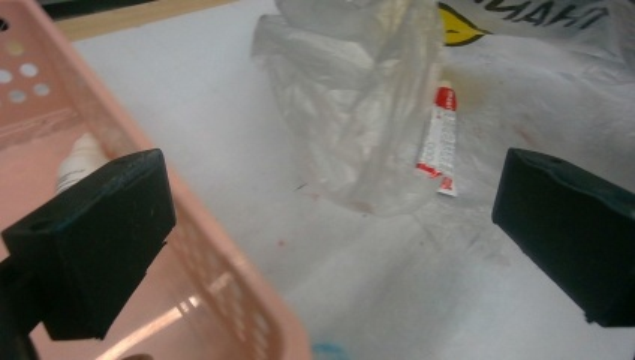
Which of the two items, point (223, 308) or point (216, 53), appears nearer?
point (223, 308)

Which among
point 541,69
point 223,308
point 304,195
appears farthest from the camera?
point 541,69

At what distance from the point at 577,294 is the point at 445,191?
0.18 m

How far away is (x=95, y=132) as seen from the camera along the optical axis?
0.22 m

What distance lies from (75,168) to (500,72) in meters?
0.41

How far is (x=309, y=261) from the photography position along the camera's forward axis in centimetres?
19.6

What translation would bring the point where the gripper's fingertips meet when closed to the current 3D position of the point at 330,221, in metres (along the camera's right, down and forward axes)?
(0.003, 0.032, 0.109)

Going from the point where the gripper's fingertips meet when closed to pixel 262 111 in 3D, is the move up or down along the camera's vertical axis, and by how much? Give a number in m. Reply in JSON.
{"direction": "up", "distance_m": 0.055}

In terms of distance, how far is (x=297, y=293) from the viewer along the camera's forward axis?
18.3cm

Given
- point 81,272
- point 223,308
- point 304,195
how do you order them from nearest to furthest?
point 81,272 < point 223,308 < point 304,195

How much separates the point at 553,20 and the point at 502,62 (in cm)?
14.4

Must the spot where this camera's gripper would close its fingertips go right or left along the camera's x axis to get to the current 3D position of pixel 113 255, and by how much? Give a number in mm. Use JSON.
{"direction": "left", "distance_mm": 44}

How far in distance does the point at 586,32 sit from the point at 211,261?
1.019 feet

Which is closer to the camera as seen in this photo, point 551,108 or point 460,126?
point 460,126

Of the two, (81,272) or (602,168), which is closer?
(81,272)

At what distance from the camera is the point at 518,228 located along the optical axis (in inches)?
3.03

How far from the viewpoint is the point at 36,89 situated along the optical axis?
23.6cm

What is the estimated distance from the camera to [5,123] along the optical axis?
234 mm

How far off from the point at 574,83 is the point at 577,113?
0.06 m

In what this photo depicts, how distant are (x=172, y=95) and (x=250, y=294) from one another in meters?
0.24

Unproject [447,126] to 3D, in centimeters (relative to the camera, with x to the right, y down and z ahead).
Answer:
(10.9, -4.5, 27.5)

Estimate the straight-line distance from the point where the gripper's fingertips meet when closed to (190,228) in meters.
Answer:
0.06

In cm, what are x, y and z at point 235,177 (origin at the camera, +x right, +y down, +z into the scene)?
(-5.9, -0.2, 23.3)

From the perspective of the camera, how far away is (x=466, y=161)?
0.870ft

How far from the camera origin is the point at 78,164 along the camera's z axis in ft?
0.61

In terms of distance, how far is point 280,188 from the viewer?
0.23 metres

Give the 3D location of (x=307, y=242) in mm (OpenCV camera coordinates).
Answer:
(-6, 39, 204)
